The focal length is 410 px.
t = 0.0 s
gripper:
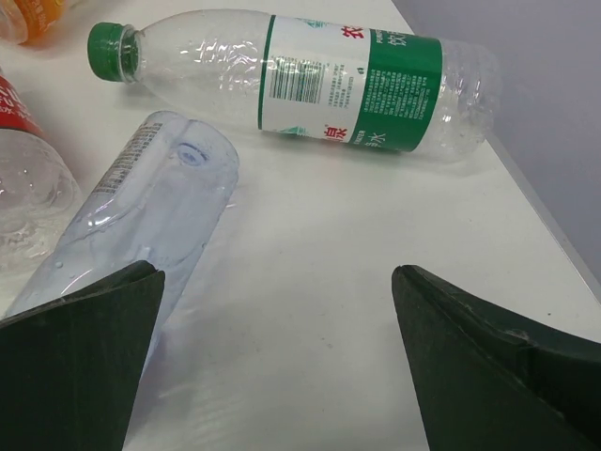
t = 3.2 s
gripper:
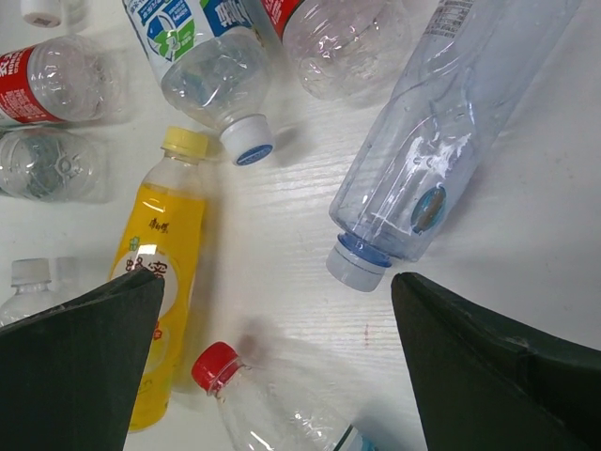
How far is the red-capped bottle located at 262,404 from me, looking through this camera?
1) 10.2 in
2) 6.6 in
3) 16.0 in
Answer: 1) 10.2 in
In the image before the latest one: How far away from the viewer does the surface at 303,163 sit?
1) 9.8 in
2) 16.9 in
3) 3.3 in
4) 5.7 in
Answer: 1) 9.8 in
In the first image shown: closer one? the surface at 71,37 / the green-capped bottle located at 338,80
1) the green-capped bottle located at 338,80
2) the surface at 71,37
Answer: 1) the green-capped bottle located at 338,80
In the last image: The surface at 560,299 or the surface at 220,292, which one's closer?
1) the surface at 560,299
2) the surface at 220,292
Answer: 1) the surface at 560,299
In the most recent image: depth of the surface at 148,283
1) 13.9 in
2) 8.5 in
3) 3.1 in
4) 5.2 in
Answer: 4) 5.2 in
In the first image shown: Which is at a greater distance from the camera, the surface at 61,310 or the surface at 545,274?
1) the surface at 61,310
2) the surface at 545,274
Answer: 2) the surface at 545,274
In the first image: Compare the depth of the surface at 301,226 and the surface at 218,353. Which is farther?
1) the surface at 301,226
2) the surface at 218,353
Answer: 1) the surface at 301,226
